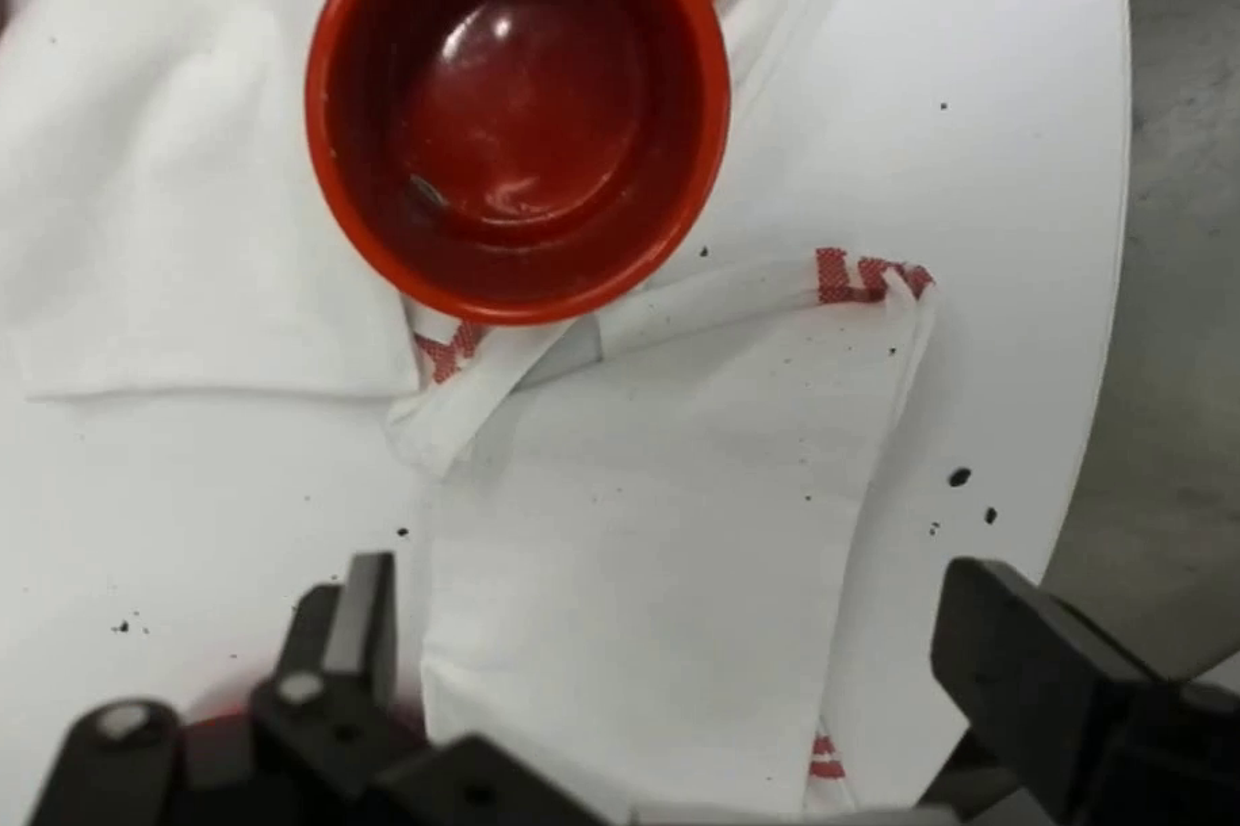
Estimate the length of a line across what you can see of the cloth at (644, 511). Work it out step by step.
Real span ~ 13.7 cm
Opposite edges: (462, 462), (845, 565)
Span in the image = sqrt((845 - 462)**2 + (565 - 462)**2) = 397 px
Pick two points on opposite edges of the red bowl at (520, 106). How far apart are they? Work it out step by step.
Real span ~ 9.5 cm
Opposite edges: (312, 157), (720, 157)
Span in the image = 720 - 312 = 408 px
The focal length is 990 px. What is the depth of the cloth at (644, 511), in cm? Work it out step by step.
Distance = focal length * real span / span in the image = 990 * 13.7 / 397 = 34.2 cm
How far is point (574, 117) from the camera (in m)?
0.295
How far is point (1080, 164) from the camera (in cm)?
29.3
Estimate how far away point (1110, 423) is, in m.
1.095
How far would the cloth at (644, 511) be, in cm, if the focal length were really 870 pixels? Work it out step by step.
Distance = focal length * real span / span in the image = 870 * 13.7 / 397 = 30.0 cm
